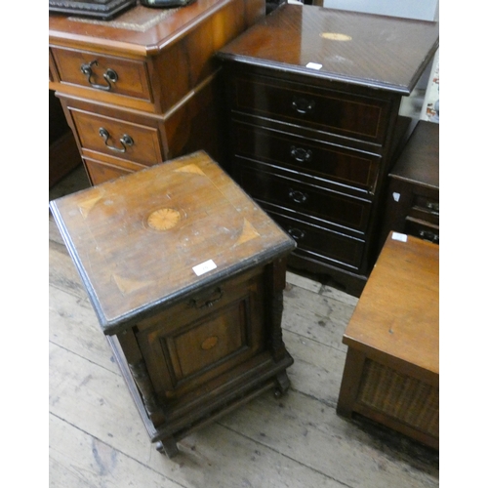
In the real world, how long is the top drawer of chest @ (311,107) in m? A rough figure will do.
0.4m.

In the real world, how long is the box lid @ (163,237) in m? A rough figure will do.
0.4m.

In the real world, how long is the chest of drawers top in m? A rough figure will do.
0.5m.

